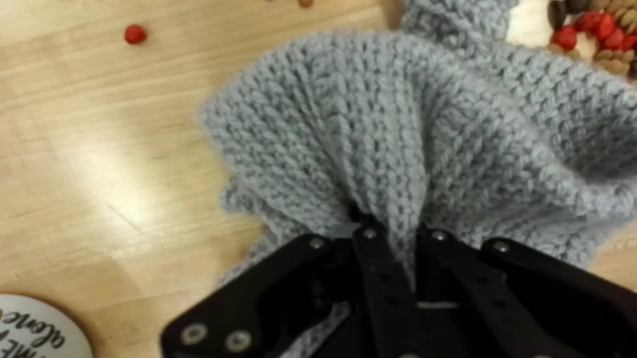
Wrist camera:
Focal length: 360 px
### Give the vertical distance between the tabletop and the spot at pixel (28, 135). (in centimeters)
About 0.0 centimetres

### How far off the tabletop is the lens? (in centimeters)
About 15.8 centimetres

